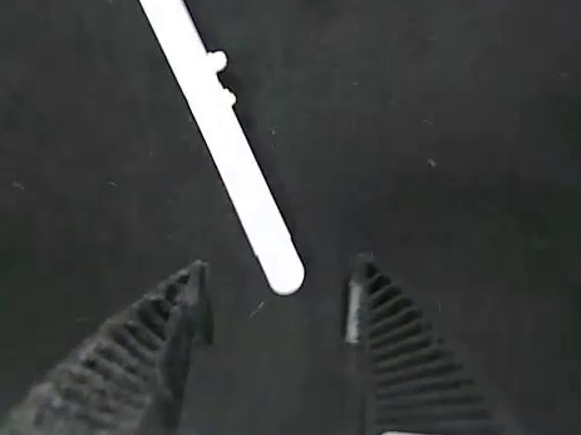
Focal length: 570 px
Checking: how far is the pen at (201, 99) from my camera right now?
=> That's 184 millimeters.
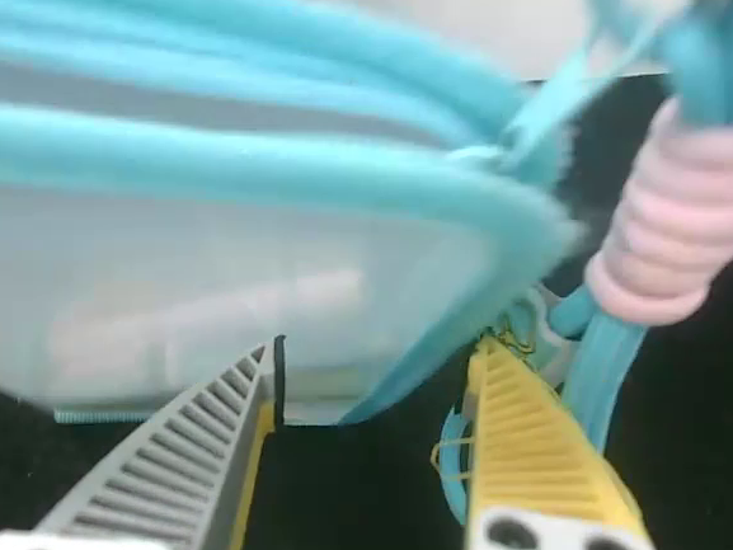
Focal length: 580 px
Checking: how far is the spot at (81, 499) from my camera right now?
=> That's 80 millimeters.
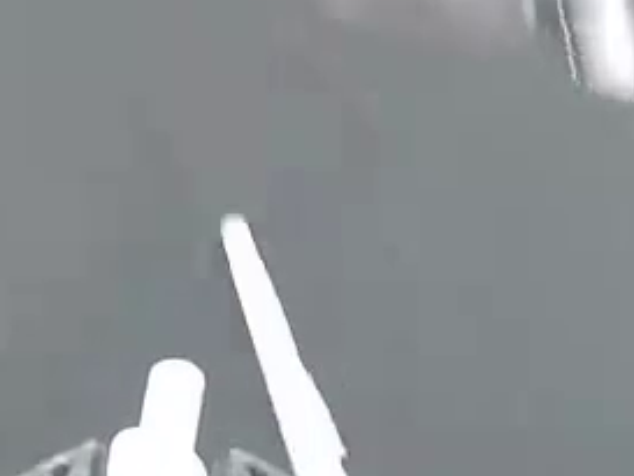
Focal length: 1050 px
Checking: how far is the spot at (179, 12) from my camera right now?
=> That's 458 millimeters.
